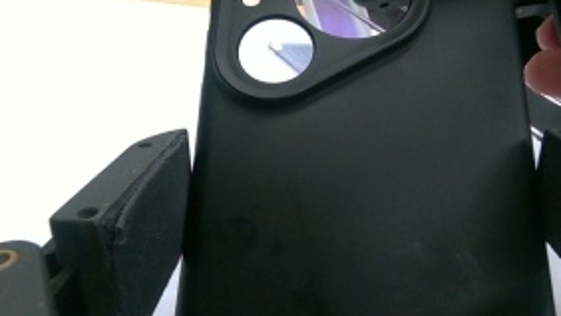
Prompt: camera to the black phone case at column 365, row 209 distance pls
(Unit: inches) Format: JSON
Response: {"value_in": 3.4}

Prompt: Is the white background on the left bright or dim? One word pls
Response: Bright

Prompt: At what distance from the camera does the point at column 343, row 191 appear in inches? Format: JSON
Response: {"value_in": 3.5}

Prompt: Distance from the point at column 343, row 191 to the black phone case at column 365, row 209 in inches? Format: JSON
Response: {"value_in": 0.2}

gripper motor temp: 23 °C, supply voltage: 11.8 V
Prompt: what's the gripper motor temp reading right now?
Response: The gripper motor temp is 23 °C.

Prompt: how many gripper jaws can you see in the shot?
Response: Two gripper jaws are visible.

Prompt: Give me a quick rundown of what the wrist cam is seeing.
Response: A black phone case, or a phone in one, fills most of the view, with round, shiny lens-like circles at the top. Dark gripper jaws sit on either side of it, and part of someone's fingers shows at the right edge. The background on the left is bright white.

